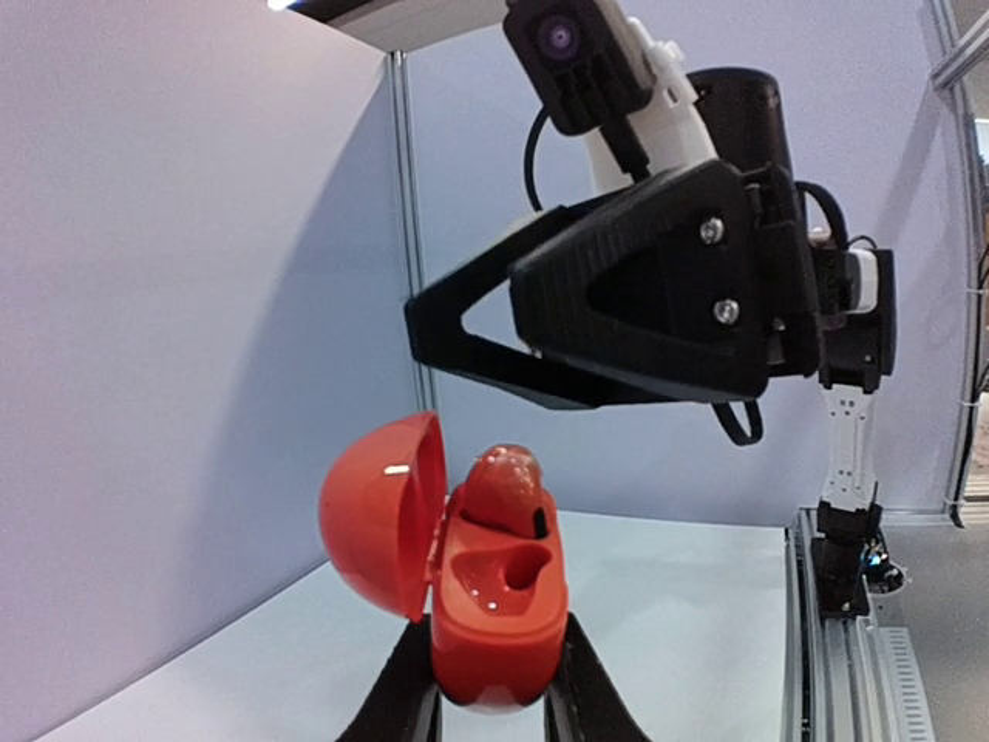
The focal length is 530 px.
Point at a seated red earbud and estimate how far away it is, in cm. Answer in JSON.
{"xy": [502, 495], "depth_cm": 8.7}
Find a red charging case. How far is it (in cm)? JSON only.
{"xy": [510, 594], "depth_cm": 7.4}
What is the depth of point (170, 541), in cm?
57.0
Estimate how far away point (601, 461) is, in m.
0.950
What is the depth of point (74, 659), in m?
0.419
